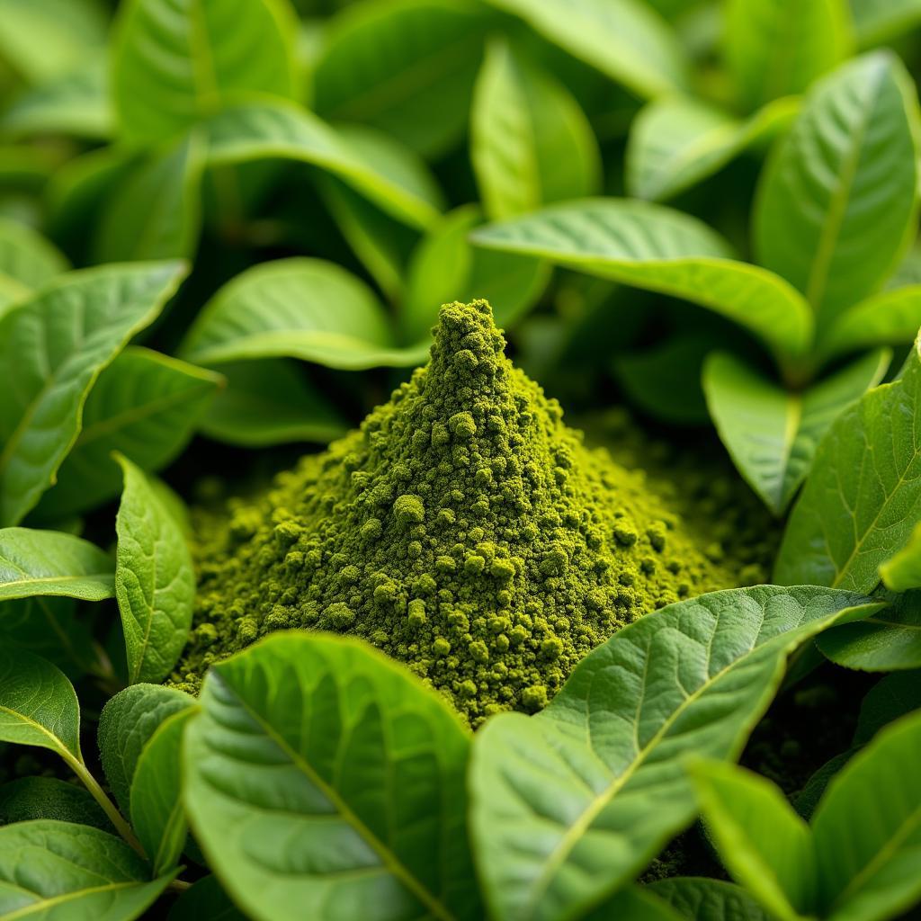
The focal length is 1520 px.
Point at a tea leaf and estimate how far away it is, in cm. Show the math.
Location: (150, 579)
Edges: (138, 467), (159, 679)
Size in pixels = √((159 - 138)² + (679 - 467)²) = 213 px
True size ≈ 4.5 cm
Depth = focal length × true size / size in pixels = 1520 × 4.5 / 213 = 32.1 cm
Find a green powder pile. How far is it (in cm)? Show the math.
Location: (449, 536)
Edges: (200, 559), (679, 518)
Size in pixels = √((679 - 200)² + (559 - 518)²) = 481 px
True size ≈ 9.8 cm
Depth = focal length × true size / size in pixels = 1520 × 9.8 / 481 = 31.0 cm
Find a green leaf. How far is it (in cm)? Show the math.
Location: (661, 262)
Edges: (473, 231), (810, 317)
Size in pixels = √((810 - 473)² + (317 - 231)²) = 348 px
True size ≈ 8.3 cm
Depth = focal length × true size / size in pixels = 1520 × 8.3 / 348 = 36.3 cm
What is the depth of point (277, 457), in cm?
41.0
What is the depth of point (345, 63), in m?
0.444
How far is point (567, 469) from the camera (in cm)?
32.0
